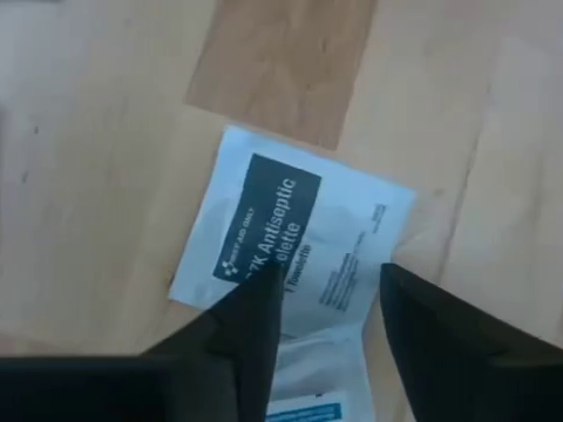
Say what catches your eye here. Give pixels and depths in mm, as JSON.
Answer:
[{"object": "squarish white antiseptic towelette packet", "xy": [292, 244], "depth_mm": 105}]

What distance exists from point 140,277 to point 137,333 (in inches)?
0.57

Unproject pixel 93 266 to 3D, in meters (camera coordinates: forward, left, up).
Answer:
(0.099, 0.048, -0.014)

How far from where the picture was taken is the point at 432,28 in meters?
0.112

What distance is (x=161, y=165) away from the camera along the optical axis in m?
0.101

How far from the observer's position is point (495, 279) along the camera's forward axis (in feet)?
0.369

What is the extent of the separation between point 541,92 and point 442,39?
36mm

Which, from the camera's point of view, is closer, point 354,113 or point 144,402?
point 144,402

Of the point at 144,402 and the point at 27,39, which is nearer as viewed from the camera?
the point at 144,402

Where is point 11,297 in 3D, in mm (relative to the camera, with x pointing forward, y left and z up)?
(96, 67, -21)

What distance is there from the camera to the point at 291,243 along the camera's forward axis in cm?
10.5

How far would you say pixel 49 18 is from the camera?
3.91 inches

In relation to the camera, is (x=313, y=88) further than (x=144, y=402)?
Yes

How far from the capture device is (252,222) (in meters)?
0.104

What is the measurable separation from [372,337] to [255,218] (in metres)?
0.047

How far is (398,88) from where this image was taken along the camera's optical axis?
110 millimetres

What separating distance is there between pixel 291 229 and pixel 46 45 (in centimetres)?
7.9

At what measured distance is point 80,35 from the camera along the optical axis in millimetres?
100
